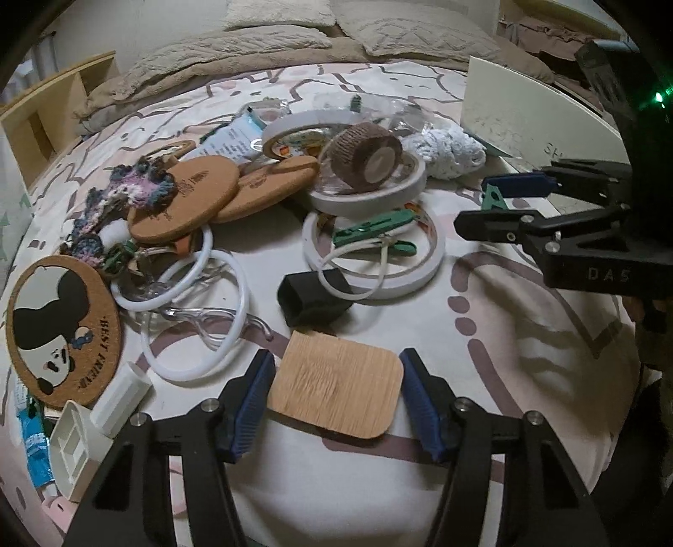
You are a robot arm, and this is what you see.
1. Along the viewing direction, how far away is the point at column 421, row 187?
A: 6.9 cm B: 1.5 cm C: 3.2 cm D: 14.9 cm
D
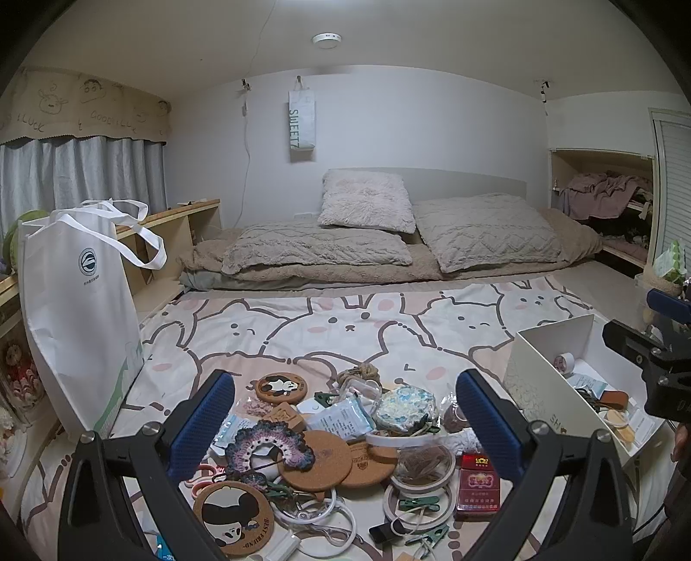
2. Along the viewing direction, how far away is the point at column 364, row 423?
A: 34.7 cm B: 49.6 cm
A
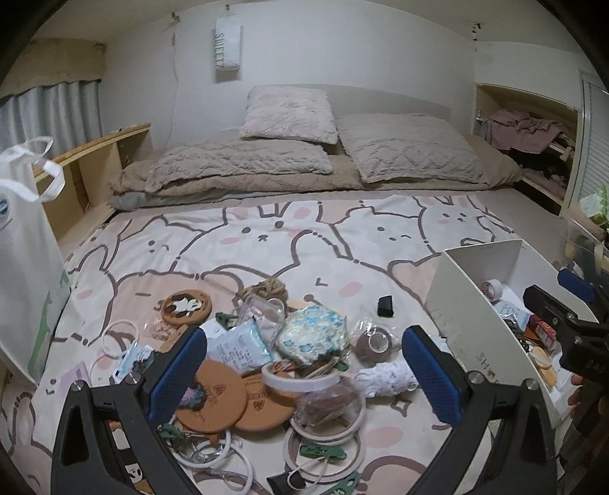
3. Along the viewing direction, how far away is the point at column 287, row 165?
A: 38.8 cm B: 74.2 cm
B
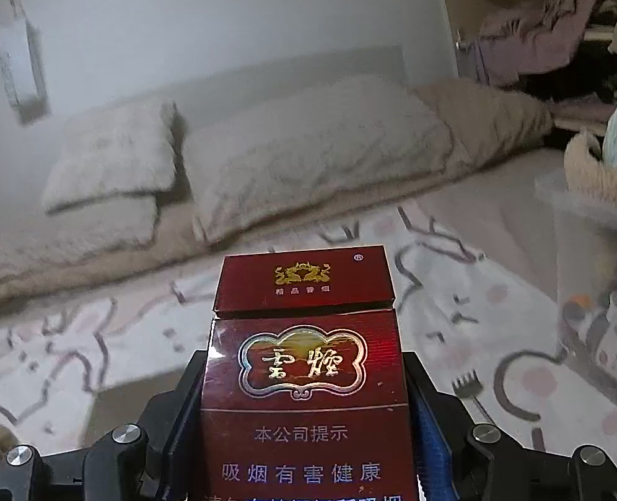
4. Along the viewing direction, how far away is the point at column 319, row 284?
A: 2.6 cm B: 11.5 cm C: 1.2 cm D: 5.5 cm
B
